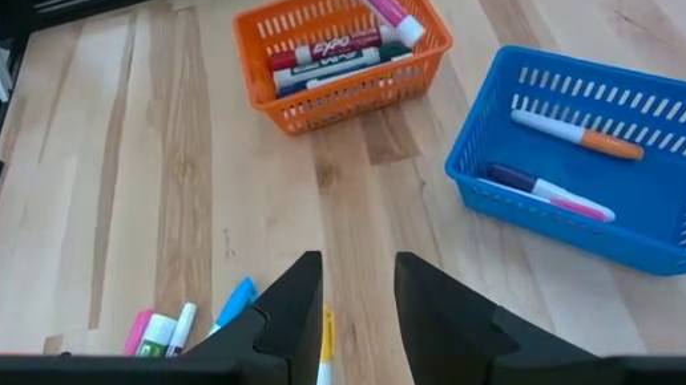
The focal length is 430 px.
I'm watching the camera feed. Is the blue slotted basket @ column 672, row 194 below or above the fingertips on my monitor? above
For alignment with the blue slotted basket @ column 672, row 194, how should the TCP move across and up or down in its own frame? 0.220 metres right; 0.043 metres down
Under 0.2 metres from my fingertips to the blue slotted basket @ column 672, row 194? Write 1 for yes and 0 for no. 0
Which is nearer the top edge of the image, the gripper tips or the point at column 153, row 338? the gripper tips
